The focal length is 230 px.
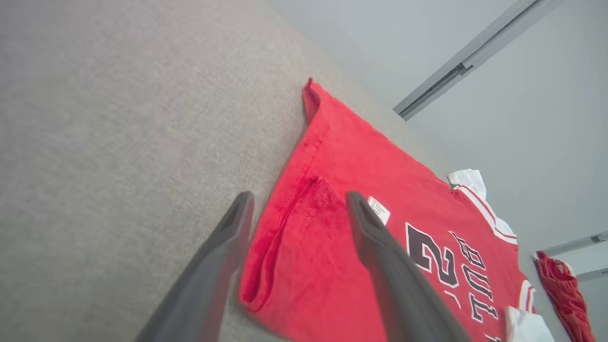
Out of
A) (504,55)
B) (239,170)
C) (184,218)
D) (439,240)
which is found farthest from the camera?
(504,55)

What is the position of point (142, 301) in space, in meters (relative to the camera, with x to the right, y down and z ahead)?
(-0.071, 0.052, 0.099)

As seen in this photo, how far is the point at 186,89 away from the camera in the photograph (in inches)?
6.42

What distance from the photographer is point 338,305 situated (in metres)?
0.144

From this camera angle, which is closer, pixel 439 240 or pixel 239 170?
pixel 239 170

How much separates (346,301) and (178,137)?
0.148 metres

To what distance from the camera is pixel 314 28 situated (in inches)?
23.86

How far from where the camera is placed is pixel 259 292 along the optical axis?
11.7cm

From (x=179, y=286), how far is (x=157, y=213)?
0.072 meters

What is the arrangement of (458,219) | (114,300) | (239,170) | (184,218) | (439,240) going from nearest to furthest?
(114,300)
(184,218)
(239,170)
(439,240)
(458,219)

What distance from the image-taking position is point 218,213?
135 millimetres

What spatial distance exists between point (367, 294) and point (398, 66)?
65.6 cm

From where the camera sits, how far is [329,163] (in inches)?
7.72

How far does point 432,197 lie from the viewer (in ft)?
0.931

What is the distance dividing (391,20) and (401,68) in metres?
0.125

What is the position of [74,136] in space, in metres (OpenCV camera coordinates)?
(-0.116, -0.023, 0.112)

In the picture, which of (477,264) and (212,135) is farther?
(477,264)

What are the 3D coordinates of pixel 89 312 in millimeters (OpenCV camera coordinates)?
(-84, 51, 86)

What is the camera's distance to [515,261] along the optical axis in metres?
0.329

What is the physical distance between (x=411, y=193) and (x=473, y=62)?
582mm

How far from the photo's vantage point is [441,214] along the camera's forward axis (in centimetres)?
27.4

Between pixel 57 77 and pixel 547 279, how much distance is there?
2.346 ft

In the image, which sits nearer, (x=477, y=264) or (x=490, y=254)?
(x=477, y=264)
